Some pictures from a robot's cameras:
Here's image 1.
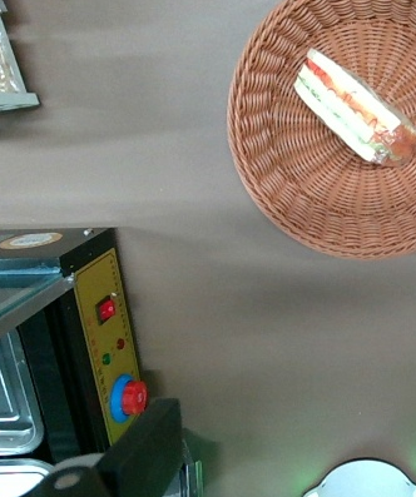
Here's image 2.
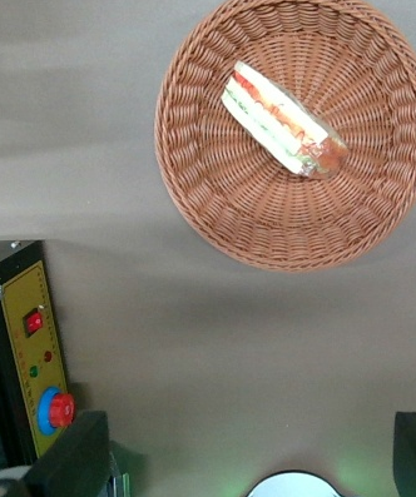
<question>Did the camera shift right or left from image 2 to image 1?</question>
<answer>left</answer>
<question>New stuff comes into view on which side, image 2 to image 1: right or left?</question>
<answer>left</answer>
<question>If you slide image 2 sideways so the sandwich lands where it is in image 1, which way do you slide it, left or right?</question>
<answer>right</answer>
